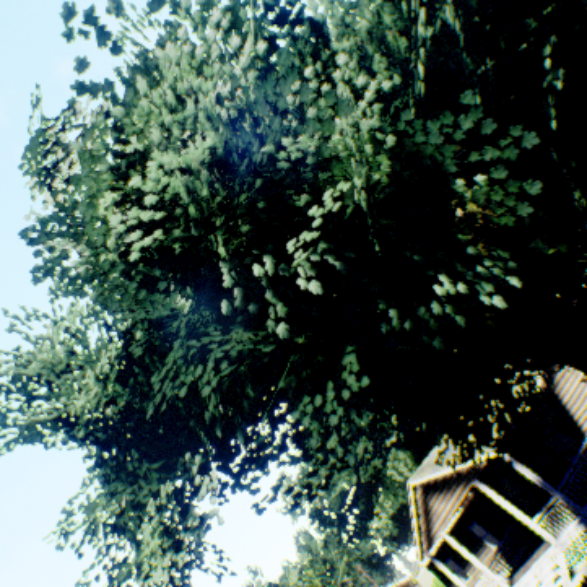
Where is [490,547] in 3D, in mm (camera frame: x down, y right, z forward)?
(14672, 11171, 34785)

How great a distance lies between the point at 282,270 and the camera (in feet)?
16.6

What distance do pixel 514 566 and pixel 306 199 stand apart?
3162cm

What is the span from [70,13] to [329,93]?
6.28m

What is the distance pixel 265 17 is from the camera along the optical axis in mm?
7502

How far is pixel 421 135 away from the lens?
5.01 metres

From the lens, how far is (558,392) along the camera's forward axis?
2653 centimetres

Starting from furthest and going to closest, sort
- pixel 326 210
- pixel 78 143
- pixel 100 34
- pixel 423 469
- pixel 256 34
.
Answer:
pixel 423 469, pixel 100 34, pixel 256 34, pixel 78 143, pixel 326 210

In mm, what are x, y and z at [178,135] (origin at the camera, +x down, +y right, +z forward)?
(-1579, -1166, 4920)

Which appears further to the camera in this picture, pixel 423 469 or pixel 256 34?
pixel 423 469

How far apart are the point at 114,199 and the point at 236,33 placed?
357 centimetres

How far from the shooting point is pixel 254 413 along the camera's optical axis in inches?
351

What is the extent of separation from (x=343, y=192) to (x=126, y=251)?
10.0 ft

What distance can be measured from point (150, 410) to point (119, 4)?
6.44 metres

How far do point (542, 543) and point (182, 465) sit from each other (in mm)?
25091

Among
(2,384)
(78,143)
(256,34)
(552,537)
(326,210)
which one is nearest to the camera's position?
(326,210)

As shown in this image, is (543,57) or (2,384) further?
(2,384)

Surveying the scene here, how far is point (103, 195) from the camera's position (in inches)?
235

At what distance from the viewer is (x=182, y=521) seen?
7827 millimetres

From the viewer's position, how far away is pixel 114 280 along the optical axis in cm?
650

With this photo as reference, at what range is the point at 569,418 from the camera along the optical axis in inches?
1054

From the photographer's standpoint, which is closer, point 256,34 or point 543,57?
point 543,57

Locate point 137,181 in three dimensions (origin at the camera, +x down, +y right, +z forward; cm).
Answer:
(-112, -157, 491)
